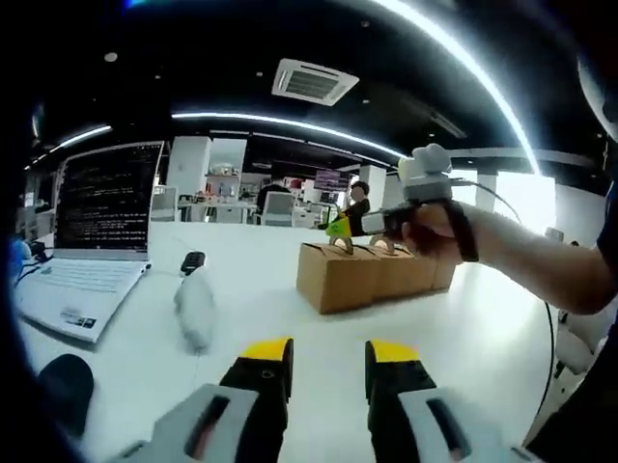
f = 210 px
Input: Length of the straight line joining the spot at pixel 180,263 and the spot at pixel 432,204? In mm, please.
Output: Somewhere around 466 mm.
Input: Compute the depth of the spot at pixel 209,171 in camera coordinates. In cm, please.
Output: That's 318.6 cm.
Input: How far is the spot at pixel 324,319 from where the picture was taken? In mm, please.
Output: I'd say 267 mm.
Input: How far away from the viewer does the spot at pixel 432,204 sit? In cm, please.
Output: Looks like 21.2 cm.
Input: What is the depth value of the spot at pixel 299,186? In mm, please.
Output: Somewhere near 5352 mm.
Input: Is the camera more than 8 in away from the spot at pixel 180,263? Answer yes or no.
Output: yes
